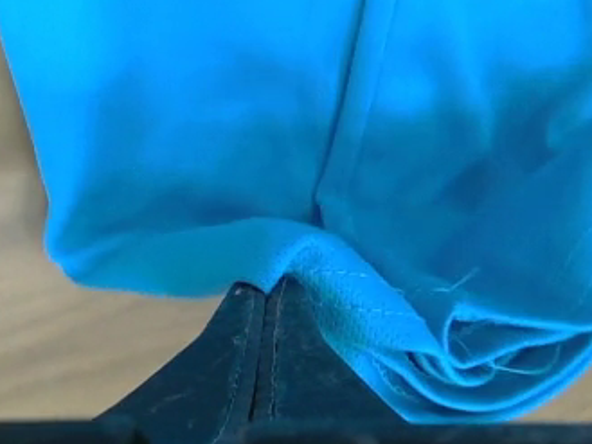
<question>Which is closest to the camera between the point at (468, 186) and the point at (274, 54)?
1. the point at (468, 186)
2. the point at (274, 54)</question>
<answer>2</answer>
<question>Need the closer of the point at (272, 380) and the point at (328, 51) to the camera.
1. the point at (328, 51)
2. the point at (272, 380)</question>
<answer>2</answer>
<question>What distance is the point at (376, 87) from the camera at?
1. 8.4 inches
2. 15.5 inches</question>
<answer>1</answer>
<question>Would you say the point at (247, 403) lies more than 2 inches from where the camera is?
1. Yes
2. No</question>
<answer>1</answer>
